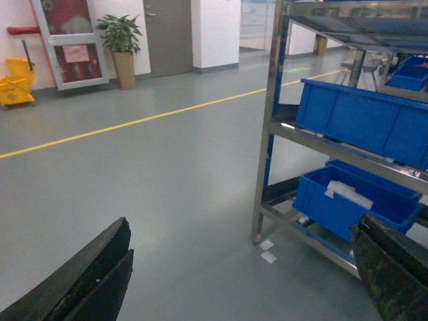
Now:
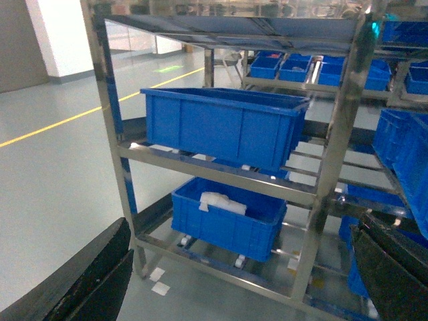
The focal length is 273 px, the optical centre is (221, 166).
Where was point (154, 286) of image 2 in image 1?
[263, 253]
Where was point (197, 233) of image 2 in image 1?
[316, 216]
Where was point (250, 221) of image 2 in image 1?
[375, 215]
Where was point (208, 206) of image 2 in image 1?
[335, 193]
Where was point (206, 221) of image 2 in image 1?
[328, 207]
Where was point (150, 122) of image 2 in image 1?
[302, 108]
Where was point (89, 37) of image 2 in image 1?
[274, 33]
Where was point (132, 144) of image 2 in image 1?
[282, 124]
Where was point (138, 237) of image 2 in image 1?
[263, 206]
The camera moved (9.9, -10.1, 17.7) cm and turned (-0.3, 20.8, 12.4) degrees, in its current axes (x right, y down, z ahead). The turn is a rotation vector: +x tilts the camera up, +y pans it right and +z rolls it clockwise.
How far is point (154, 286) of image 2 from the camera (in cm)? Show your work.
In image 1: (263, 253)
Lens distortion: small
Without the rotation = (263, 253) rotated by (0.3, -20.8, -12.4) degrees = (181, 251)
Disparity in y = 251 - 286 = -35 px
Pixels from centre = 251 - 166 = 85 px
Depth = (focal length × move down - pixels from centre × move ahead) / disparity = (273 × (-10.1) - 85 × 17.7) / (-35) = (-2757.3 - 1504.5) / (-35) = -4261.8 / (-35) = 121.8 cm
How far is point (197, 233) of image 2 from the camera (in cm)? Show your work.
In image 1: (316, 216)
Lens distortion: small
Without the rotation = (316, 216) rotated by (0.3, -20.8, -12.4) degrees = (222, 202)
Disparity in y = 202 - 233 = -31 px
Pixels from centre = 202 - 166 = 36 px
Depth = (focal length × move down - pixels from centre × move ahead) / disparity = (273 × (-10.1) - 36 × 17.7) / (-31) = (-2757.3 - 637.2) / (-31) = -3394.5 / (-31) = 109.5 cm
